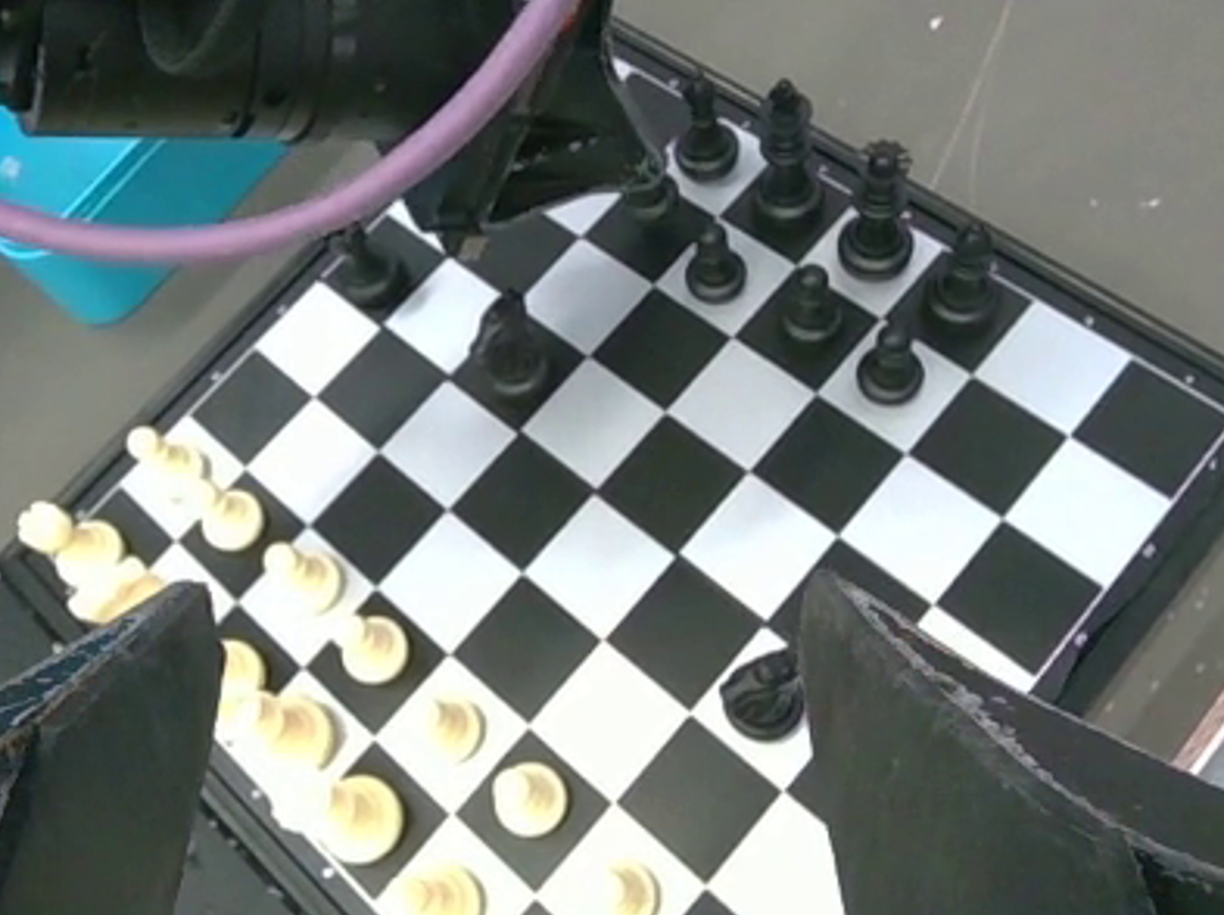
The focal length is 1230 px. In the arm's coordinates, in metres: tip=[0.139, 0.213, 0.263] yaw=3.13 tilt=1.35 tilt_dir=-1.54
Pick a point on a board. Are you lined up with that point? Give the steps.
Board: pixel (599, 546)
Where the gripper would land, going straight down: (682, 864)
Error right in the picture ~ -0.022 m
Error up in the picture ~ 0.099 m
Picture right, in the arm's axes = (cos(yaw), sin(yaw)) = (cos(3.13), sin(3.13)) = (-1.000, 0.012)
Picture up, in the arm's axes = (-sin(yaw), cos(yaw)) = (-0.012, -1.000)
Move = error right * picture right + error up * picture up = -0.022 * (-1.000, 0.012) + 0.099 * (-0.012, -1.000) = (0.021, -0.099) m
New position = tip + move = (0.139, 0.213) + (0.021, -0.099) = (0.160, 0.114) m
Distance to move = sqrt(0.021**2 + (-0.099)**2) = 0.101 m
Lined up (within 0.02 m)? 0.101 >= 0.02, so no
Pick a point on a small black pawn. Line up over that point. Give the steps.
Small black pawn: pixel (705, 150)
Where the gripper would land, going straight down: (682, 864)
Error right in the picture ~ 0.023 m
Error up in the picture ~ 0.240 m
Picture right, in the arm's axes = (cos(yaw), sin(yaw)) = (cos(3.13), sin(3.13)) = (-1.000, 0.012)
Picture up, in the arm's axes = (-sin(yaw), cos(yaw)) = (-0.012, -1.000)
Move = error right * picture right + error up * picture up = 0.023 * (-1.000, 0.012) + 0.240 * (-0.012, -1.000) = (-0.026, -0.240) m
New position = tip + move = (0.139, 0.213) + (-0.026, -0.240) = (0.113, -0.027) m
Distance to move = sqrt((-0.026)**2 + (-0.240)**2) = 0.241 m
Lined up to begin with (within 0.02 m)? 0.241 >= 0.02, so no
